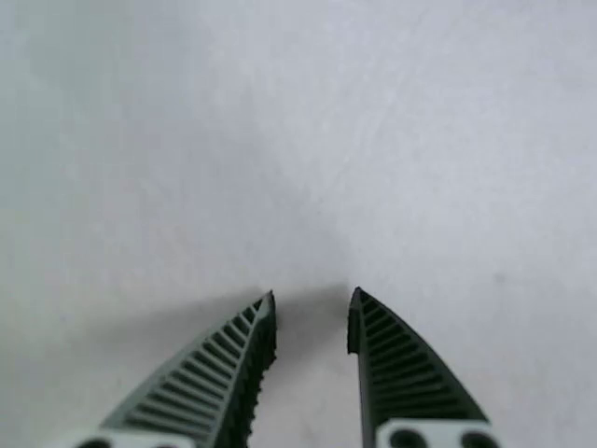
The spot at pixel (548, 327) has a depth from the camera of 15.2 centimetres.
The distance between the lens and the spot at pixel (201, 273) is 13.4 centimetres.
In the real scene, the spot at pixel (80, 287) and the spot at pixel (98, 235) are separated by 1.6 centimetres, point to point.
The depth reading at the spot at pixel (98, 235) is 12.9 centimetres.
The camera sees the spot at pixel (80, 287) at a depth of 12.7 centimetres.
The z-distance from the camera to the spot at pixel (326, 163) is 14.1 centimetres.
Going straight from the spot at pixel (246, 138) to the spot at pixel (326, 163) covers 2.7 centimetres.
